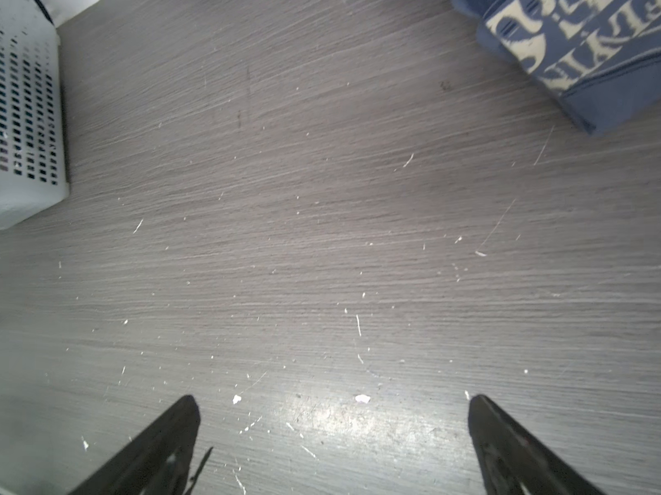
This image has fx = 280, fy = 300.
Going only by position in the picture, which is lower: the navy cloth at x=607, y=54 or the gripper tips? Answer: the gripper tips
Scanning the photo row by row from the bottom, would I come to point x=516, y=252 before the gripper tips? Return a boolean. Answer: false
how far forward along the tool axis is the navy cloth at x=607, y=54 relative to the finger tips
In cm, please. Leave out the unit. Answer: 12.1
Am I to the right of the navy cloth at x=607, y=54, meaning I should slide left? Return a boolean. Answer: false
